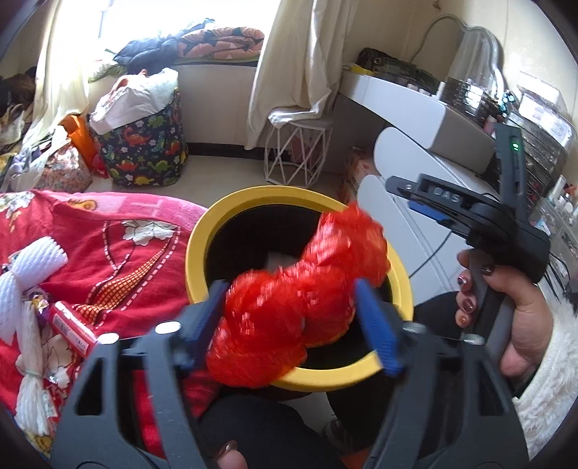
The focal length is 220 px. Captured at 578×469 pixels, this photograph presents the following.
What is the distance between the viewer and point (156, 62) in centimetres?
82.3

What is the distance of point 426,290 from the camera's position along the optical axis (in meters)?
0.447

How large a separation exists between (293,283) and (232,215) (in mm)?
168

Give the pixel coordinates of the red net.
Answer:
(303,296)

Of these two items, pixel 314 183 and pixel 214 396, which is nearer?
pixel 214 396

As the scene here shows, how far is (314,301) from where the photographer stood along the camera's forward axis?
120 mm

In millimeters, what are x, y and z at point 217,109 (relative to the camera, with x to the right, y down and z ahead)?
(-436, -739, 1172)

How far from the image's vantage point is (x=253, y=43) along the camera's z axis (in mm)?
925

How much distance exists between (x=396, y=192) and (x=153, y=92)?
107.9 centimetres

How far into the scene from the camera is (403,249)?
563mm

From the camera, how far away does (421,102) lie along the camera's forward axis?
46.1 cm

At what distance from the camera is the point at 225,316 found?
112mm

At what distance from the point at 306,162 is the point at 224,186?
469 millimetres

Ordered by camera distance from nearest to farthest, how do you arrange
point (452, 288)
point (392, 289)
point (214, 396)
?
point (214, 396)
point (392, 289)
point (452, 288)

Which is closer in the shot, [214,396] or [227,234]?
[214,396]

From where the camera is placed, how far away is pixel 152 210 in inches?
11.25

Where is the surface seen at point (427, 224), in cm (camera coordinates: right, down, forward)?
(34.3, -1.3, 47.3)

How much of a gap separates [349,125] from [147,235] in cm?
132.9
